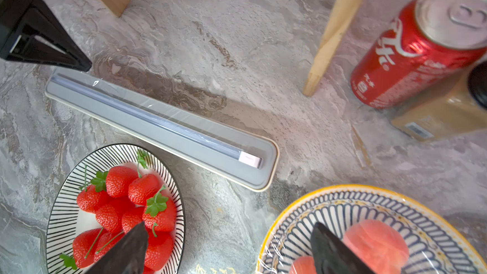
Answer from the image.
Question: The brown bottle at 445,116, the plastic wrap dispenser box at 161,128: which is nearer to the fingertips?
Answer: the plastic wrap dispenser box

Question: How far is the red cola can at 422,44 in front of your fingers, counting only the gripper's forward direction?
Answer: 92 mm

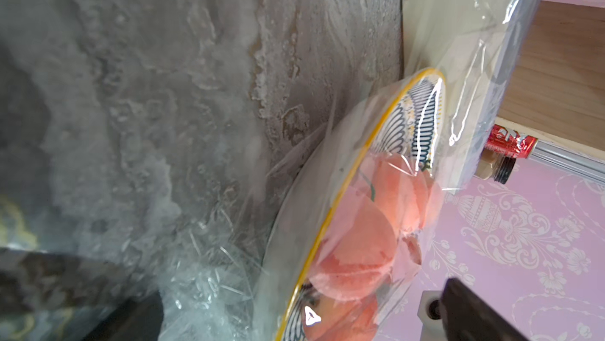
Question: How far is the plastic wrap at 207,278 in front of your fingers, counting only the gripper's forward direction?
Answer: 16 mm

